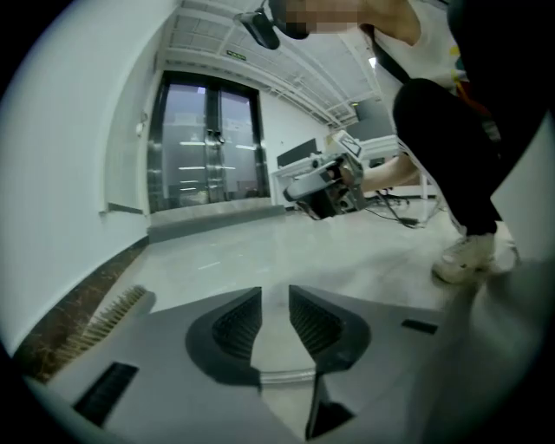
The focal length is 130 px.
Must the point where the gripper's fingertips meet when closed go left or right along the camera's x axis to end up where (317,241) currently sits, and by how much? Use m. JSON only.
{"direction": "right", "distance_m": 0.185}

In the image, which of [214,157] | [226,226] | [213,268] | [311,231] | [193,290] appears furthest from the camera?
[214,157]

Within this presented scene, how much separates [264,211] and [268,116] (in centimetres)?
208.0

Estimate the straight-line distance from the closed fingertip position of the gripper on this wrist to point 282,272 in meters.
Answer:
0.29

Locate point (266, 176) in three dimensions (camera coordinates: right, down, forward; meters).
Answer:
(-0.215, -0.840, 2.353)

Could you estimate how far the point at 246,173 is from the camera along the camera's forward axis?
2172 millimetres

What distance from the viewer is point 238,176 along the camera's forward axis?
2079 millimetres

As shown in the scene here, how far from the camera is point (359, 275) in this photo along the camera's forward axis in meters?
0.30

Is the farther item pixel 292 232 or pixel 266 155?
pixel 266 155

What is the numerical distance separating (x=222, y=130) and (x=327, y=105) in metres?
3.09

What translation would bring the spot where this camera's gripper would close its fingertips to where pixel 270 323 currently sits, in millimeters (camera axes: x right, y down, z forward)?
(-23, 131, 91)

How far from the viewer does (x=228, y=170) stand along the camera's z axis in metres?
1.95

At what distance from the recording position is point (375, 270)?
30.0 centimetres

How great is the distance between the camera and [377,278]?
0.861 ft

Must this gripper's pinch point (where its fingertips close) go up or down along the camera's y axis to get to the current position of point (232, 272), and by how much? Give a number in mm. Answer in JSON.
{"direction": "down", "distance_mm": 118}

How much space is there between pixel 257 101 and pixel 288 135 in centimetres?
98.4

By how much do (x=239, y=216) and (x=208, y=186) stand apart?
0.72 m

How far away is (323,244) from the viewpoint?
56.2cm

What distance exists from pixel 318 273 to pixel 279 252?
0.23 meters

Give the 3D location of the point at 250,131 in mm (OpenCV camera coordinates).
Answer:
(-527, -1699, 2152)

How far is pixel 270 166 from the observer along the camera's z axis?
2409 mm

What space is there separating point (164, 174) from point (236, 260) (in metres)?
1.75

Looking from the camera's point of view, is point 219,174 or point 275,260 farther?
point 219,174

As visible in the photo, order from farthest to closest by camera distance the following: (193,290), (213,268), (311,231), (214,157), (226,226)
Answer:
1. (214,157)
2. (226,226)
3. (311,231)
4. (213,268)
5. (193,290)

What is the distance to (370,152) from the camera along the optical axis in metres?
1.16

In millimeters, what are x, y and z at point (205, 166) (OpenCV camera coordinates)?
(-1066, -808, 1710)

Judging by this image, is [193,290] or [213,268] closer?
[193,290]
